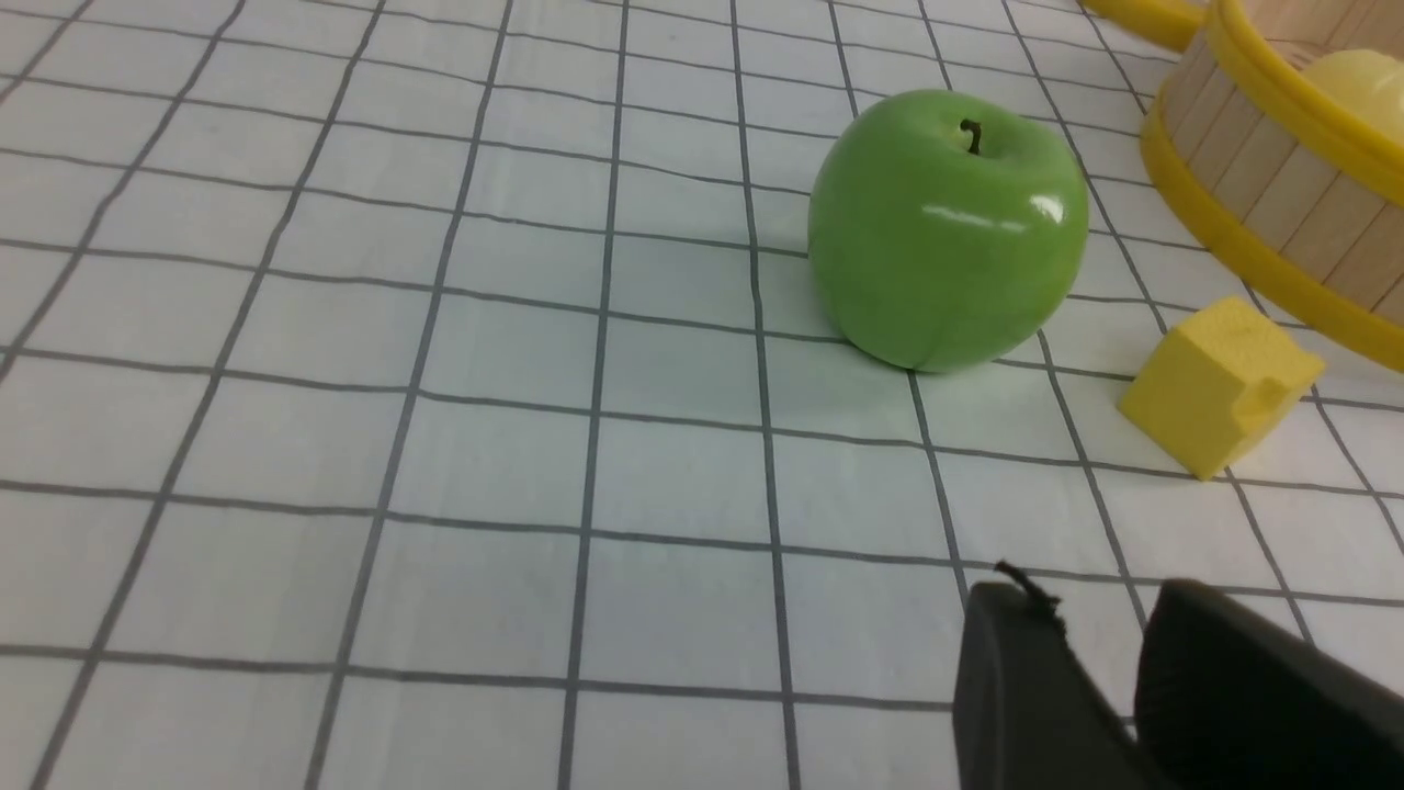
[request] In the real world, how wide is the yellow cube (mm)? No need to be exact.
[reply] 48 mm
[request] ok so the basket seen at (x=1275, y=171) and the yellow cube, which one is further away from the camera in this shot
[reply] the basket
